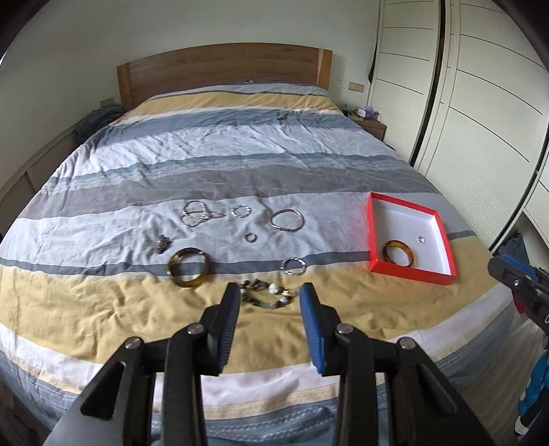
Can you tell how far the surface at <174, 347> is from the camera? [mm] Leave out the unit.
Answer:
61
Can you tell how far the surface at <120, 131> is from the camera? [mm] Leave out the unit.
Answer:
961
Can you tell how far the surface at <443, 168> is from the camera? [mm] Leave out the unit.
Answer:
1110
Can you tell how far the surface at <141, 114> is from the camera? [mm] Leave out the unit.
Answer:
1118
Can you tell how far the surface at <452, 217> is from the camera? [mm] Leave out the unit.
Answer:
512
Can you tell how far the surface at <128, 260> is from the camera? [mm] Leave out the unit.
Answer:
338
